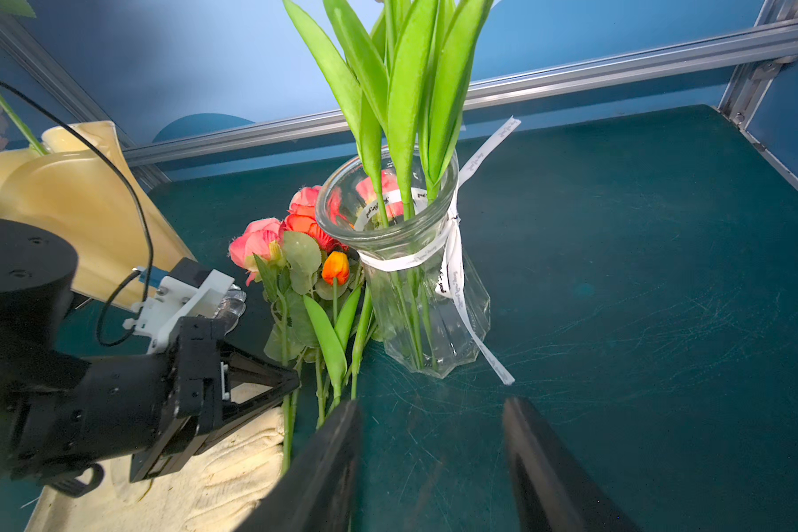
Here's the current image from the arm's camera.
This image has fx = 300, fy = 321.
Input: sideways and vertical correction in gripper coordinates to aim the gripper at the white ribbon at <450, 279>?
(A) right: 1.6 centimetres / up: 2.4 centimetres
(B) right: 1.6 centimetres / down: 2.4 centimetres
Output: B
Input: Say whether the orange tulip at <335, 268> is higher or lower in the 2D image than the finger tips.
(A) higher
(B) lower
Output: A
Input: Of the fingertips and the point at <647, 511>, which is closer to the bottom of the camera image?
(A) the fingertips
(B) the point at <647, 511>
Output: B
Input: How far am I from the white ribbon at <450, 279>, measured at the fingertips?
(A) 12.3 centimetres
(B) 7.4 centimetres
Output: A
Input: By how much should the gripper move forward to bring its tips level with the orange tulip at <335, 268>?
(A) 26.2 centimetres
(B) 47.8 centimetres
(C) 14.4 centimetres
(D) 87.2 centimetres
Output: A
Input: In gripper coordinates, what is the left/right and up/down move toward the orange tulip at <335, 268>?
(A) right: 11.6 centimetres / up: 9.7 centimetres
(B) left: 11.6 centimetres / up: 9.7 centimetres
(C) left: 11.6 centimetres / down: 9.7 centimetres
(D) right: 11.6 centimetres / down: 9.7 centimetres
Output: C
